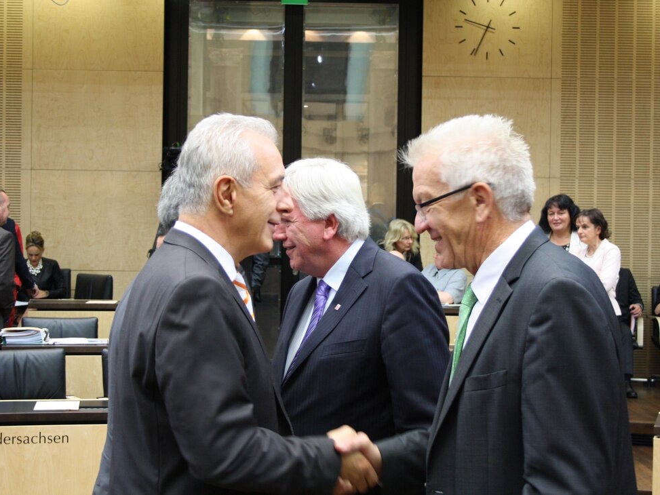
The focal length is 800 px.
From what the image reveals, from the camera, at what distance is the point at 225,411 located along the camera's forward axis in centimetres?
146

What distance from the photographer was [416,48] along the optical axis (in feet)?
30.9

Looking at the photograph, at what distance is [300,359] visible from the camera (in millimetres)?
2273

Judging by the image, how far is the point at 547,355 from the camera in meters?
1.46

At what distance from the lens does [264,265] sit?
28.6 ft

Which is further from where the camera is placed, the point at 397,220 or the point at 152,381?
the point at 397,220

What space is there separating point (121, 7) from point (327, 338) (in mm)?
7821

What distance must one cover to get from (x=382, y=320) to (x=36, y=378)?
293 cm

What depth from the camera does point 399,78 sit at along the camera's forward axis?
9.45 m

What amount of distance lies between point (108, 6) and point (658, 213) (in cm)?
673

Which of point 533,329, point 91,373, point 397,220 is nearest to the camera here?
point 533,329

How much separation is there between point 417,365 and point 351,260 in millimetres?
460

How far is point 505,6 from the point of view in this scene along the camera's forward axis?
9.17 m

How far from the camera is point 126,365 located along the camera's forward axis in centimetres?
156

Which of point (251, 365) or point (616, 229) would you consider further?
point (616, 229)

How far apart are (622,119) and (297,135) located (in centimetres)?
378

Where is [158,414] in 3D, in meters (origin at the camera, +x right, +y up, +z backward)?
(-0.32, -0.31, -1.51)

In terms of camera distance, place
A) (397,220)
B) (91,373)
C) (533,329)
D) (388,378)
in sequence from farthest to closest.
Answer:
(397,220) → (91,373) → (388,378) → (533,329)

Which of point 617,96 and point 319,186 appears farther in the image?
point 617,96

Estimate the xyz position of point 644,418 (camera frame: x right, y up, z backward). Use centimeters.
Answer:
(265, -144, -680)

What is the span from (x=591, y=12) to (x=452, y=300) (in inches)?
162

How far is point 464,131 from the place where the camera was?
1.77 metres

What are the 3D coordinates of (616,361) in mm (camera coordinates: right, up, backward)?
(526, -209, -1481)
